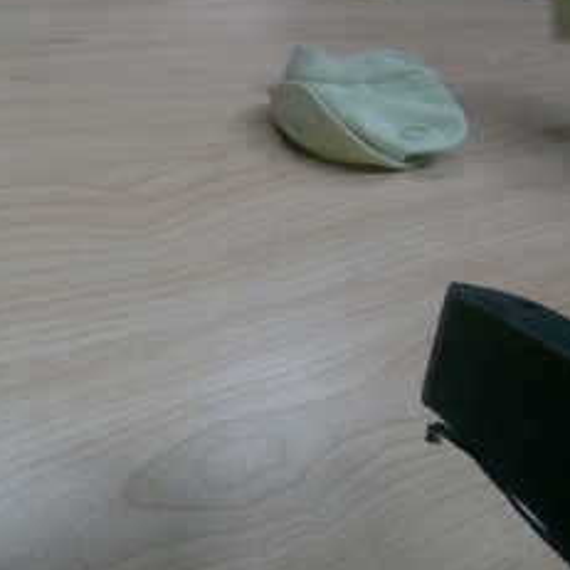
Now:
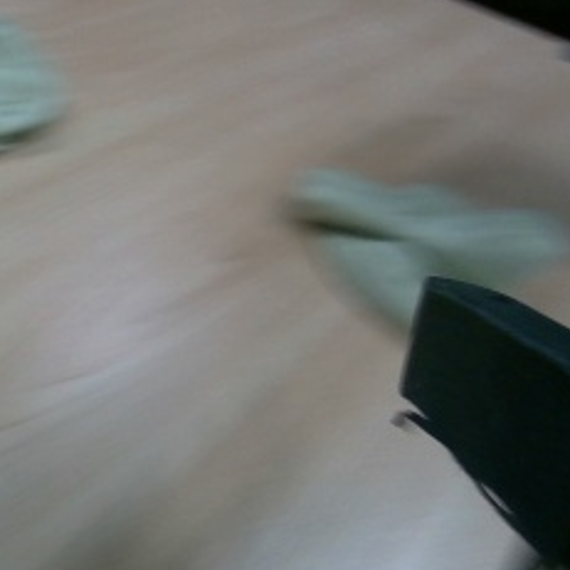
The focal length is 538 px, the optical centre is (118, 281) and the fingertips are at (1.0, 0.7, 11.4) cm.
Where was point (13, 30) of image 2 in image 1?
[429, 70]
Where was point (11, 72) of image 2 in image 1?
[422, 105]
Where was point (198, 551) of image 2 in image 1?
out of view
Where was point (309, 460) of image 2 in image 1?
out of view
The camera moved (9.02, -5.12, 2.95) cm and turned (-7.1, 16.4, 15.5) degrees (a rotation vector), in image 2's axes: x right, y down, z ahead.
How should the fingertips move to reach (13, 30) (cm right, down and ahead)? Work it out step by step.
Same point in image 1: (429, 70)
Lens distortion: small
Corrected for the turn = (429, 70) rotated by (7.1, -16.4, -15.5) degrees = (192, -39)
Parallax in x = 192 - 13 = 179 px
Pixels from centre = 192 - 118 = 74 px
Depth = (focal length * move right - pixels from centre * move ahead) / parallax = (538 * 9.02 - 74 * 2.95) / 179 = (4852.76 - 218.3) / 179 = 4634.46 / 179 = 25.9 cm
Right of the camera = (x - centre x) * depth / focal length = (13 - 118) * 25.9 / 538 = -5.1 cm
Down from the camera = (y - centre y) * depth / focal length = (30 - 281) * 25.9 / 538 = -12.1 cm
From the fingertips = (right, down, depth) - fingertips = (-5.1, -12.1, 25.9) - (1.0, 0.7, 11.4) = (-6.1, -12.8, 14.5) cm
If I closed now, would that point be between the fingertips? no
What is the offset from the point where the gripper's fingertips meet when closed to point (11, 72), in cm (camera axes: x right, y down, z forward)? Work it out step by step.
Same point in image 1: (422, 105)
Lens distortion: small
Corrected for the turn = (422, 105) rotated by (7.1, -16.4, -15.5) degrees = (193, -3)
Parallax in x = 193 - 11 = 182 px
Pixels from centre = 193 - 118 = 75 px
Depth = (focal length * move right - pixels from centre * move ahead) / parallax = (538 * 9.02 - 75 * 2.95) / 182 = (4852.76 - 221.25) / 182 = 4631.51 / 182 = 25.4 cm
Right of the camera = (x - centre x) * depth / focal length = (11 - 118) * 25.4 / 538 = -5.1 cm
Down from the camera = (y - centre y) * depth / focal length = (72 - 281) * 25.4 / 538 = -9.9 cm
From the fingertips = (right, down, depth) - fingertips = (-5.1, -9.9, 25.4) - (1.0, 0.7, 11.4) = (-6.1, -10.6, 14.0) cm
If I closed now, would that point be between the fingertips? no
